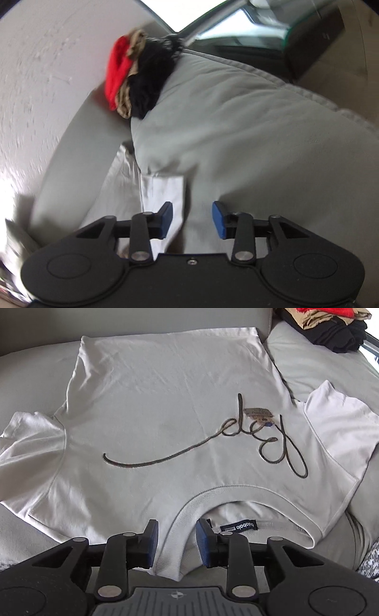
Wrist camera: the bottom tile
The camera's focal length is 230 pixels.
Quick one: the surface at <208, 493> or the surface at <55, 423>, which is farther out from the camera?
Farther: the surface at <55, 423>
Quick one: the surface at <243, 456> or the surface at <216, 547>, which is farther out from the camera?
Farther: the surface at <243, 456>
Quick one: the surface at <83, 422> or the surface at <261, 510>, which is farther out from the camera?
Farther: the surface at <83, 422>
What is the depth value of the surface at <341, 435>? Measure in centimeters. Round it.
The surface at <341, 435> sits about 32 centimeters away.
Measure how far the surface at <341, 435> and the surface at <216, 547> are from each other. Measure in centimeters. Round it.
33 centimeters
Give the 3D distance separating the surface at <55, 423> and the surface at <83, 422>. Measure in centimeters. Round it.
~4 centimeters
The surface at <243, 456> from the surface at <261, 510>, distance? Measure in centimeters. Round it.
Somewhere around 8 centimeters.
